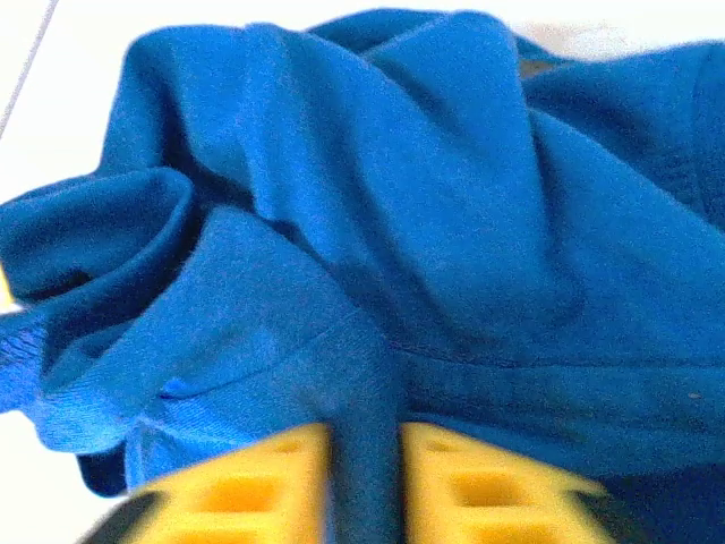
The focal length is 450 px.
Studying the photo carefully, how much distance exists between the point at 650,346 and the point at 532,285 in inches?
1.13

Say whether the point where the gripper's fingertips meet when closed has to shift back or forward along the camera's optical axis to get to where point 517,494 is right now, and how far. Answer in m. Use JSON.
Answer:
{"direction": "back", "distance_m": 0.027}

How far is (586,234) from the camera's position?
0.354ft

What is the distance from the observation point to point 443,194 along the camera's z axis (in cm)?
11.0

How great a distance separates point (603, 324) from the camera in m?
0.104

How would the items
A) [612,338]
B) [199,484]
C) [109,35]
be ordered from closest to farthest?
[199,484], [612,338], [109,35]

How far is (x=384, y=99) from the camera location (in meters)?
0.111

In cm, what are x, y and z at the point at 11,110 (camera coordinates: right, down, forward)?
(-37.4, -17.7, 47.0)

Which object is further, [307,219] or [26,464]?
[26,464]

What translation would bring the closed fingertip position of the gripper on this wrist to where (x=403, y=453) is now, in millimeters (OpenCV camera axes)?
(7, -2, -9)

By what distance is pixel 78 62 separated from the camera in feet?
1.315

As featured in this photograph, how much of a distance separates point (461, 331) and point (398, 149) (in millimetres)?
48

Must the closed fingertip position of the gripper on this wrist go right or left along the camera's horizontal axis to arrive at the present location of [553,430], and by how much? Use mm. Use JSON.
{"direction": "right", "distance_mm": 42}

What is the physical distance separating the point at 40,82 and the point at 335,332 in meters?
0.510

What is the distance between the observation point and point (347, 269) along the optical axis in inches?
4.47

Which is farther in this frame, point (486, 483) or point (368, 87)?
point (368, 87)

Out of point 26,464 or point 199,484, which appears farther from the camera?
point 26,464

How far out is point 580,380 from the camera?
0.100 metres

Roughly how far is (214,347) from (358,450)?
1.62 inches

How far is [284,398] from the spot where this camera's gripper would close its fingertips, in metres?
0.020

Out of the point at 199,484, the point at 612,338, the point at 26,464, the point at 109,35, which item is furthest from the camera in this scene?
the point at 109,35

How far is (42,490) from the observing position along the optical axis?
10.56 inches

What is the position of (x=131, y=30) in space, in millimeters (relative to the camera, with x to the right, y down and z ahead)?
(-188, -200, 358)

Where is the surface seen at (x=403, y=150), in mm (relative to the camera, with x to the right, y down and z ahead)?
(10, -32, 111)

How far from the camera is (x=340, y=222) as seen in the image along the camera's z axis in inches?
4.47

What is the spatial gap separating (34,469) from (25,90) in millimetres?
393
